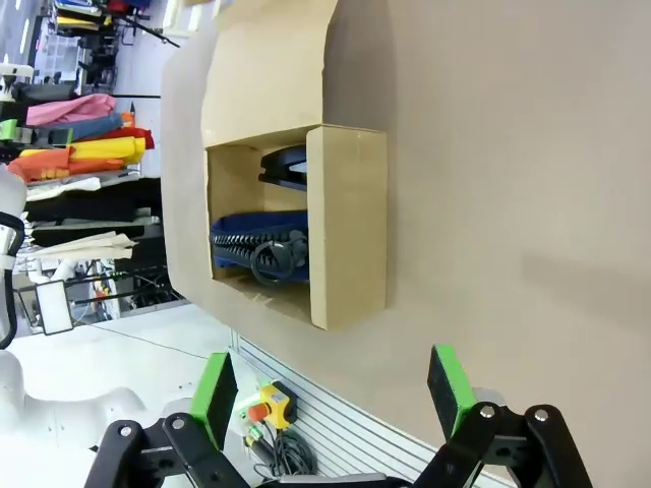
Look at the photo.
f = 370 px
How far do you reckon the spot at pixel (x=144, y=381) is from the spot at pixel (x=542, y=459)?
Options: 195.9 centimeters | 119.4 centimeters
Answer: 195.9 centimeters
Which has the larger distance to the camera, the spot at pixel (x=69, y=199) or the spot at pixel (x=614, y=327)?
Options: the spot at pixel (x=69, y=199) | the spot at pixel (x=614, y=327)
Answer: the spot at pixel (x=69, y=199)
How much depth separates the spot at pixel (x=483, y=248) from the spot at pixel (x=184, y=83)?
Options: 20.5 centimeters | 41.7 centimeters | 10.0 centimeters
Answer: 41.7 centimeters
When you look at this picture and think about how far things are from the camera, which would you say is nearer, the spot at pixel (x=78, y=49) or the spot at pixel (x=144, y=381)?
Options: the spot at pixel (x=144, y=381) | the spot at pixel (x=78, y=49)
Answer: the spot at pixel (x=144, y=381)
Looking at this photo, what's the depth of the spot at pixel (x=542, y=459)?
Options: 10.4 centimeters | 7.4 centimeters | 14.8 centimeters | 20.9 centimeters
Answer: 7.4 centimeters
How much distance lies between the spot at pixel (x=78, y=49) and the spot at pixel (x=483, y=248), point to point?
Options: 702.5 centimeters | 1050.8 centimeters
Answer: 702.5 centimeters
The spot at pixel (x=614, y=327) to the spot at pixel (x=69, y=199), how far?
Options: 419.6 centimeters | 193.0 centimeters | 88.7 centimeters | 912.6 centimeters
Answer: 193.0 centimeters
